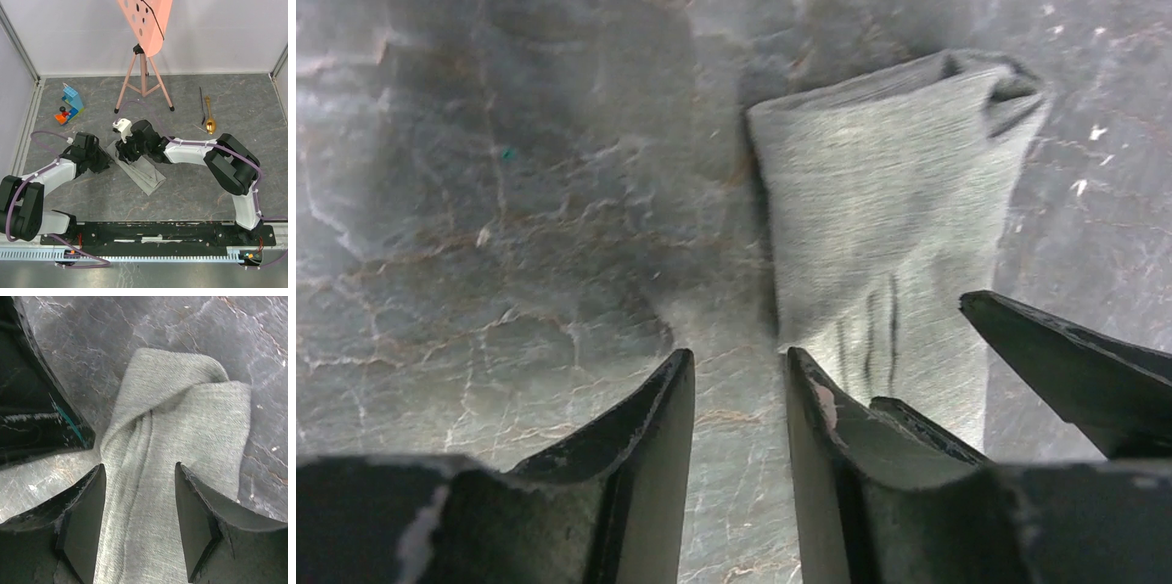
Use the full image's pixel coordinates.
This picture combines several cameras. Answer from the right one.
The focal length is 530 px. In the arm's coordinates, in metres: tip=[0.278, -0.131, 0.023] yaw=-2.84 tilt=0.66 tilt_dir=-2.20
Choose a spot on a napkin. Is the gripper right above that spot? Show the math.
Napkin: pixel (883, 231)
Going straight down, the gripper lands at: (714, 336)
Gap right in the image ≈ 0.035 m
Gap up in the image ≈ 0.036 m
Image right, in the arm's axes = (cos(yaw), sin(yaw)) = (cos(-2.84), sin(-2.84)) = (-0.955, -0.297)
Image up, in the arm's axes = (-sin(yaw), cos(yaw)) = (0.297, -0.955)
Move = gap right × image right + gap up × image up = 0.035 × (-0.955, -0.297) + 0.036 × (0.297, -0.955) = (-0.023, -0.045) m
Target = tip + move = (0.278, -0.131) + (-0.023, -0.045) = (0.255, -0.176) m
Distance to move = √((-0.023)² + (-0.045)²) = 0.051 m
Lined up (within 0.02 m)? 0.051 ≥ 0.02, so no
